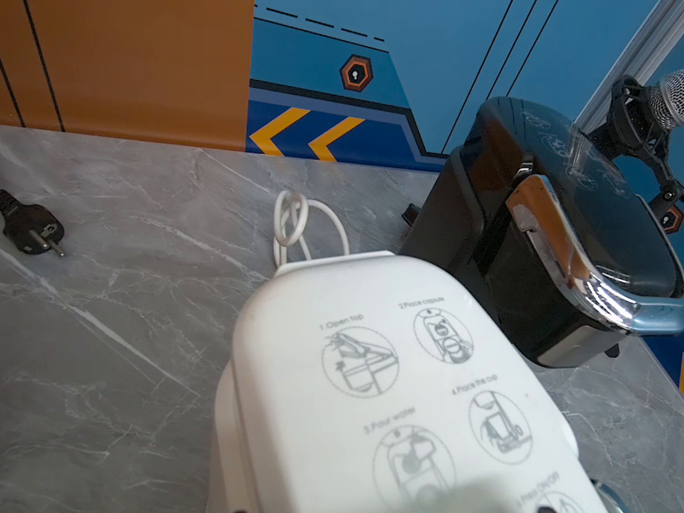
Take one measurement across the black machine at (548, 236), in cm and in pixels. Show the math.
Real size ≈ 17.5 cm
Edges: (538, 364), (558, 113)
Size in pixels = √((558 - 538)² + (364 - 113)²) = 252 px
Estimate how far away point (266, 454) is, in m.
0.097
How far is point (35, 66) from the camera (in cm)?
39.8
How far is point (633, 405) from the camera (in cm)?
49.8
